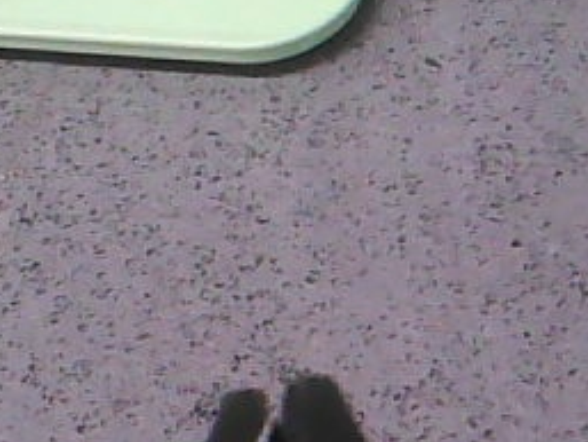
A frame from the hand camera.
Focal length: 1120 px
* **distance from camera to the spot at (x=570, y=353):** 27.6 cm
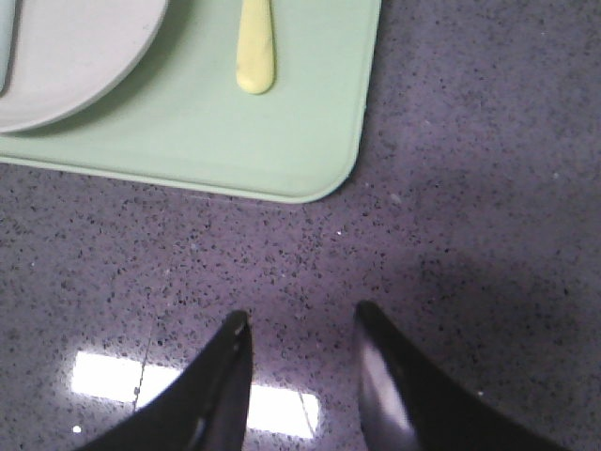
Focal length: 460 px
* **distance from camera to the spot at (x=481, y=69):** 27.0 cm
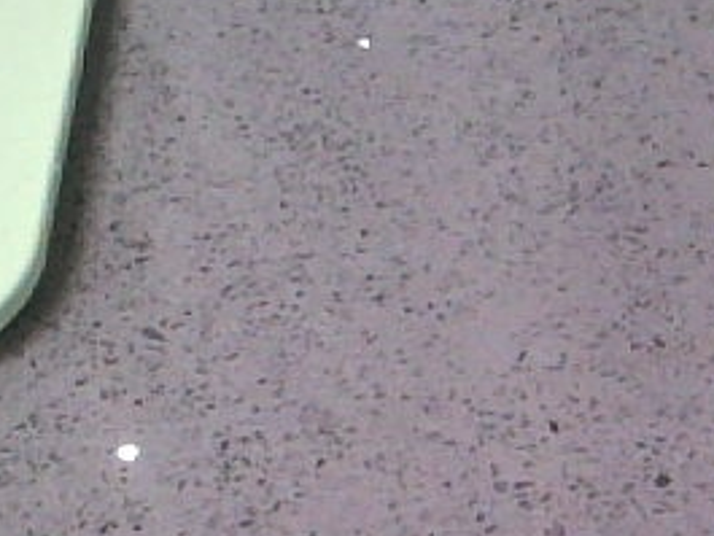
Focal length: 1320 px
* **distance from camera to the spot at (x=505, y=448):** 28.5 cm
